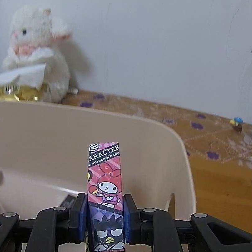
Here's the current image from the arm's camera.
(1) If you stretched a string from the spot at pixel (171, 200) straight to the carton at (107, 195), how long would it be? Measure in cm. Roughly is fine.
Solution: 9
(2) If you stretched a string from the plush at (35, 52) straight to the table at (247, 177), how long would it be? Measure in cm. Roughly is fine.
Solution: 47
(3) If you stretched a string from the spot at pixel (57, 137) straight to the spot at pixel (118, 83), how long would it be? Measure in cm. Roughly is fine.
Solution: 34
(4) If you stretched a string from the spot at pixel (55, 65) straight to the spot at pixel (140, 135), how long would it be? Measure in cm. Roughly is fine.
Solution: 32
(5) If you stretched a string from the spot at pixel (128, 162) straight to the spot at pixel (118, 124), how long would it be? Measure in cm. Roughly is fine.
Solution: 4
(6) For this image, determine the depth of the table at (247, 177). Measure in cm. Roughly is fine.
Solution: 35
